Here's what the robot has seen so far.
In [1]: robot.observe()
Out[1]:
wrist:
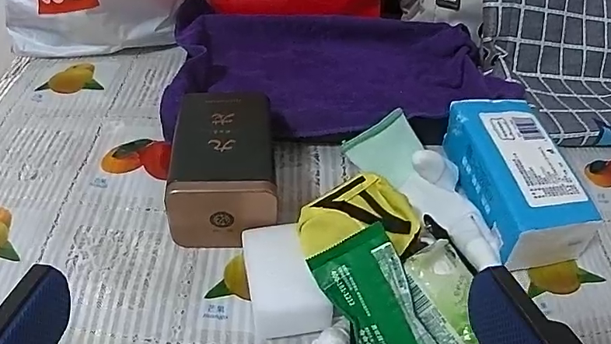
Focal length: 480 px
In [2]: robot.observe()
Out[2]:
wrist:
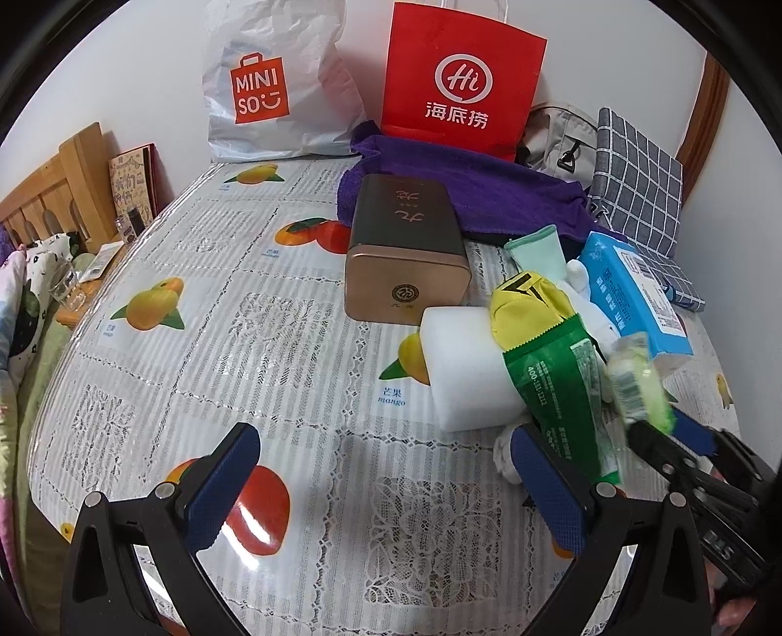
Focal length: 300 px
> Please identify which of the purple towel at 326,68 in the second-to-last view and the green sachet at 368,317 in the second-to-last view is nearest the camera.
green sachet
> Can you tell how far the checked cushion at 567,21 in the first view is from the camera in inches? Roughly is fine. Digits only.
21
